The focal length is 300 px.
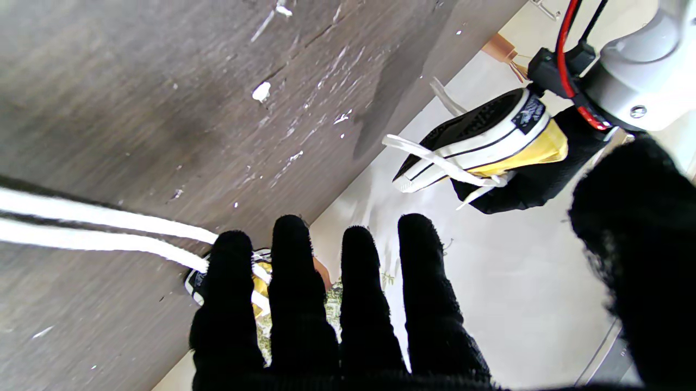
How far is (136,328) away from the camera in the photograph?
0.26 meters

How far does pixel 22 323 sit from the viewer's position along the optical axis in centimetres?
13.3

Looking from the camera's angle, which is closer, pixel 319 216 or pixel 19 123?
pixel 19 123

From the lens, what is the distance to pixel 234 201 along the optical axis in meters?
0.23

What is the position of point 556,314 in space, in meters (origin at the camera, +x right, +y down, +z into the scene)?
(0.399, 0.216, 0.557)

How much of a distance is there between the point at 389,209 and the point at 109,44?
529 millimetres

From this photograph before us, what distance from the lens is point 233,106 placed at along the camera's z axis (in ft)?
0.48

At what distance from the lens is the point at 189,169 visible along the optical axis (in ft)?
0.51

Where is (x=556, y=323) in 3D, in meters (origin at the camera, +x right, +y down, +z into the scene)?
(0.398, 0.232, 0.554)

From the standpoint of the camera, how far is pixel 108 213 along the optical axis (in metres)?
0.13

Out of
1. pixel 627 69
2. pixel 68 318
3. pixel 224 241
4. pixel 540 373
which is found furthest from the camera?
pixel 540 373

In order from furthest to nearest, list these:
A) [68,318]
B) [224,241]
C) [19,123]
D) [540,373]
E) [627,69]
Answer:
[540,373], [627,69], [68,318], [224,241], [19,123]

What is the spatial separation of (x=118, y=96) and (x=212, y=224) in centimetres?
14.8

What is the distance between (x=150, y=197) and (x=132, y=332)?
18.0 cm

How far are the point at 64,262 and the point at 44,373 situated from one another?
0.375 feet

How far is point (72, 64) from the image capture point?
0.257 feet

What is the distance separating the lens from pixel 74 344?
18.5cm

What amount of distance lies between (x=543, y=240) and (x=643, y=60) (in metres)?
0.42

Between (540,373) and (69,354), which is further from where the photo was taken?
(540,373)

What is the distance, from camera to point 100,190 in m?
0.12

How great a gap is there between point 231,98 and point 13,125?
0.259 ft

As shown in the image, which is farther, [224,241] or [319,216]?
[319,216]

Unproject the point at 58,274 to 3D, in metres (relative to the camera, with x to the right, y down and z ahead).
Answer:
(-0.128, 0.033, 0.131)
